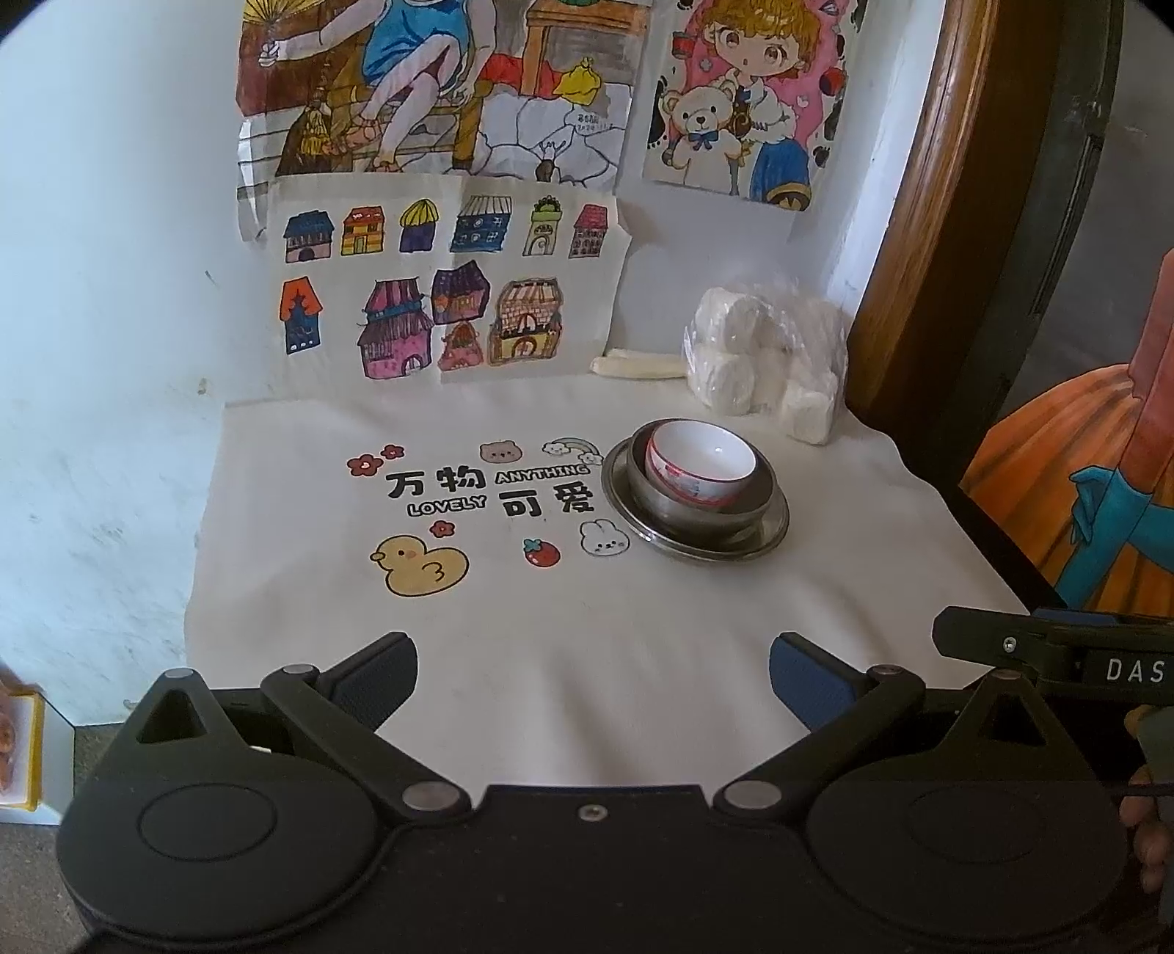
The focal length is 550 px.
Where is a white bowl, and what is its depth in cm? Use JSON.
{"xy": [703, 461], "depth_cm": 43.3}
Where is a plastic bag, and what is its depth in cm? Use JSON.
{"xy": [764, 349], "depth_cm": 58.6}
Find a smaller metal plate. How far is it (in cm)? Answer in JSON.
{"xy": [756, 541], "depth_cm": 42.8}
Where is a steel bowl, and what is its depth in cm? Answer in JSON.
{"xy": [687, 521], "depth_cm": 40.9}
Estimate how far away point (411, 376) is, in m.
0.562
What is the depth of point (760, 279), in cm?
58.5
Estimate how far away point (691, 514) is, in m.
0.404
